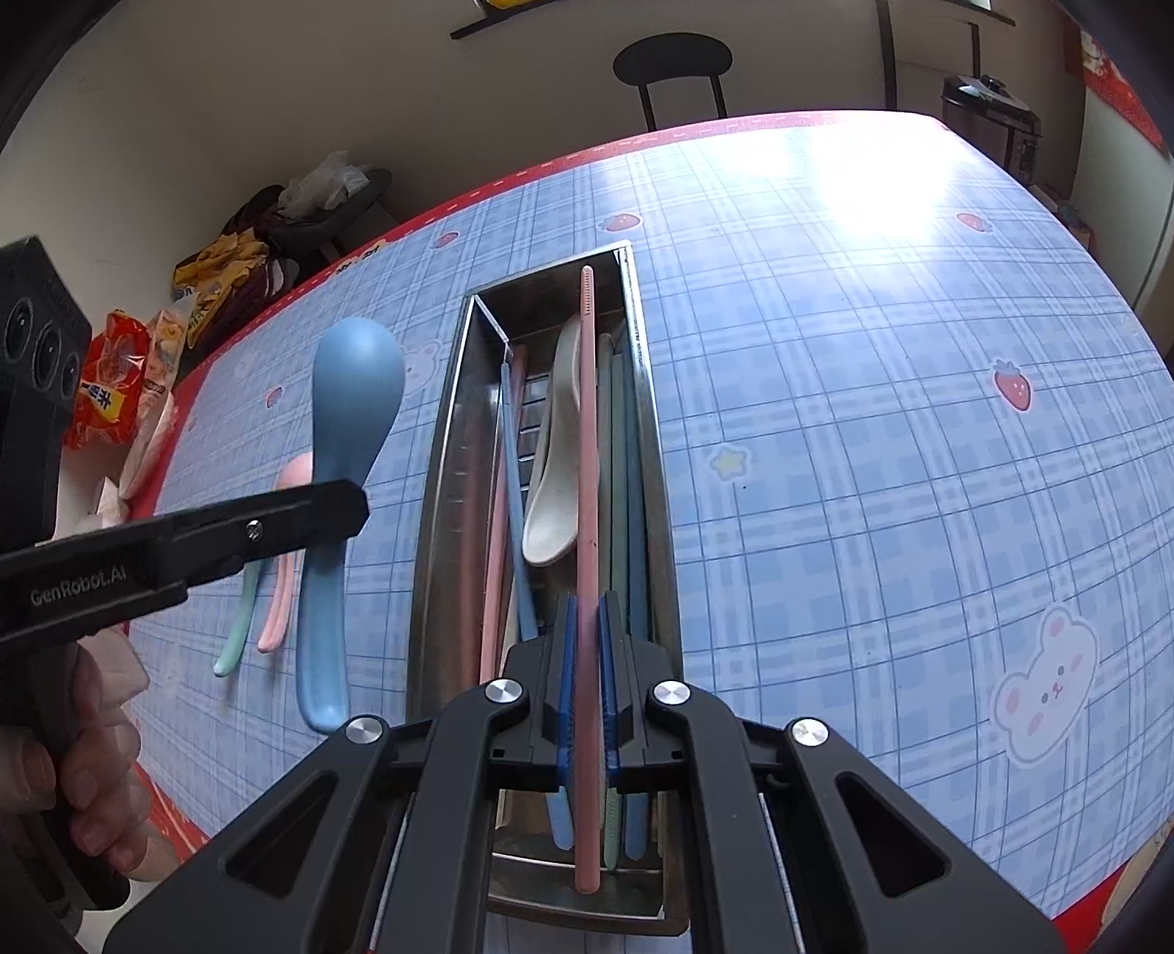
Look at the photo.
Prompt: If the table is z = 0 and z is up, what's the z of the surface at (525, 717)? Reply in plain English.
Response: Measured up from the table, the surface at (525, 717) is at 3.6 inches.

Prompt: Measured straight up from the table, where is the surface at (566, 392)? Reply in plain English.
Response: Measured up from the table, the surface at (566, 392) is at 0.8 inches.

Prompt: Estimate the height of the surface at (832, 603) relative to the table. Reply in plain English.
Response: The surface at (832, 603) is 0.0 inches above the table.

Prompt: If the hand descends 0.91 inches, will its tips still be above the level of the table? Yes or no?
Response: Yes

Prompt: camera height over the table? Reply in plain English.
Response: The camera is 6.6 inches above the table.

